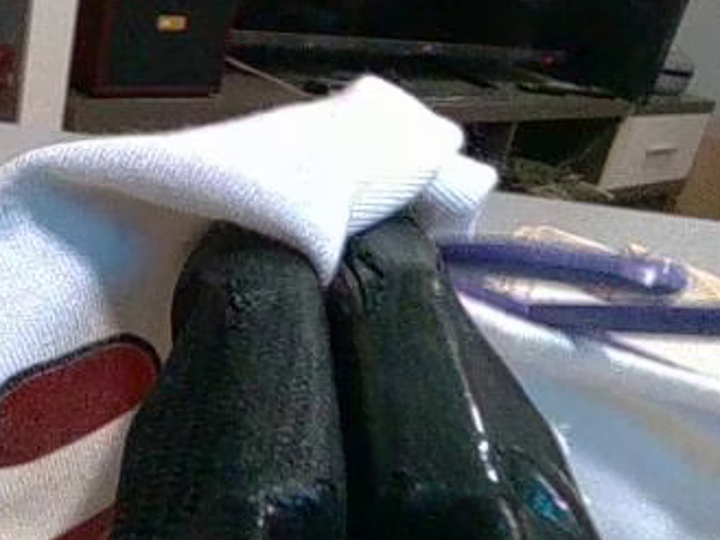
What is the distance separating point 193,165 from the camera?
0.264ft

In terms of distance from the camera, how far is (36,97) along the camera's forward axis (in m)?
1.07

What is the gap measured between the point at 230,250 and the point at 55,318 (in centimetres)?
2.1

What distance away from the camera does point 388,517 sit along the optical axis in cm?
6.4

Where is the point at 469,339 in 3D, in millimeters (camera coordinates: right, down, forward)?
(9, 6, 75)

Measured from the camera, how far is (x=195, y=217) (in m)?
0.09

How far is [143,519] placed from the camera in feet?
0.20

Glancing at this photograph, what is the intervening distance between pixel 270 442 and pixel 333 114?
4.5cm

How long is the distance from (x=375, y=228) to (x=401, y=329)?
0.02 metres

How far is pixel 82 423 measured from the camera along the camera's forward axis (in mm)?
89

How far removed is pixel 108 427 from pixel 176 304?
17 mm

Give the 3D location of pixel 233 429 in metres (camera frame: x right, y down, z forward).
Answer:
(-0.009, 0.011, 0.061)

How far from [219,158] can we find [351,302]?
0.02m

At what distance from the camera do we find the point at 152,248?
8.9 cm

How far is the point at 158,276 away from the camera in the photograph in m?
0.09

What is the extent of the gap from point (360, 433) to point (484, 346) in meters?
0.01

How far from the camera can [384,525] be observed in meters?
0.06

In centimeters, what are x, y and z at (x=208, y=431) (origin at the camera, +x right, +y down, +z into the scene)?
(-1.1, 1.1, 6.2)
